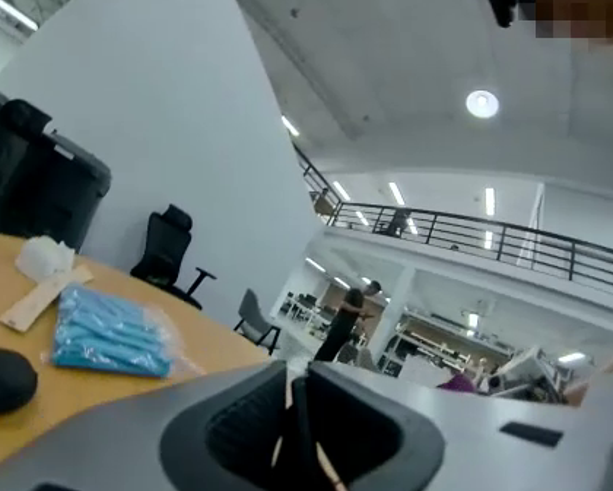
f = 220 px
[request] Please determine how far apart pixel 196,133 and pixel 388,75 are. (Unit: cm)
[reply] 466.7 centimetres
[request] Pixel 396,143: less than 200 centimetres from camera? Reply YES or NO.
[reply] NO
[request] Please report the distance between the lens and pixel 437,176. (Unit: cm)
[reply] 542.8 centimetres
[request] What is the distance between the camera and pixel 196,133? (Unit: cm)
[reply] 186.4 centimetres
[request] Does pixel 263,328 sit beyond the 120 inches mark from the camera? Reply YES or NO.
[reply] NO
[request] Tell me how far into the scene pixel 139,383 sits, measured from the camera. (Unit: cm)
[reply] 25.0 centimetres
